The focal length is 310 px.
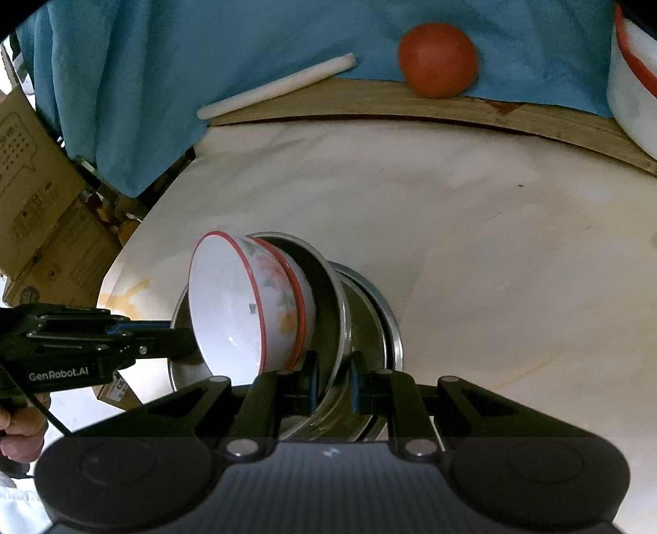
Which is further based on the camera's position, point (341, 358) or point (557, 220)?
point (557, 220)

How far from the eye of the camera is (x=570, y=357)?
0.153m

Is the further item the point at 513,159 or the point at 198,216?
the point at 198,216

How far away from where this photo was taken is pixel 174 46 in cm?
25.1

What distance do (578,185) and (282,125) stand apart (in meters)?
0.356

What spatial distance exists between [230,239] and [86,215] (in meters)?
0.379

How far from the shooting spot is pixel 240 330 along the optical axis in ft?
0.560

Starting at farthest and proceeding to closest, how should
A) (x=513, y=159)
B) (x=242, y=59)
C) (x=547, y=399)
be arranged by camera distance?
(x=242, y=59) → (x=513, y=159) → (x=547, y=399)

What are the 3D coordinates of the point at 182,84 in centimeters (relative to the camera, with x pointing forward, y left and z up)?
(30.8, 20.0, 27.4)

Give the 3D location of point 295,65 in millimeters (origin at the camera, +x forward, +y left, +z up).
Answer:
(300, 44, 271)

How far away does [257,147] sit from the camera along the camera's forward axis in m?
0.388

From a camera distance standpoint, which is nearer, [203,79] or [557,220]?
[557,220]

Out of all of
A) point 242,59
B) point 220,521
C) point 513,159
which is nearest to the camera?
point 220,521

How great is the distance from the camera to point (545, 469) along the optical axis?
0.040 metres

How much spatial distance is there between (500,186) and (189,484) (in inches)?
10.99

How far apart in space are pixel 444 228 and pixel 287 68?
27.6cm

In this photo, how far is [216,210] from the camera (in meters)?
0.359

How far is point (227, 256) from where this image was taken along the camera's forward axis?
0.512ft

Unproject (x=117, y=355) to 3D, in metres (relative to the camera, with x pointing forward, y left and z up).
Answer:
(0.145, 0.126, -0.040)

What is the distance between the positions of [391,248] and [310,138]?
0.194 metres

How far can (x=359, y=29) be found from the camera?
0.776 feet

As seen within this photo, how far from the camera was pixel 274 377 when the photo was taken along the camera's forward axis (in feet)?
0.311

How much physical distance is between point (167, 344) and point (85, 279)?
33.2 centimetres
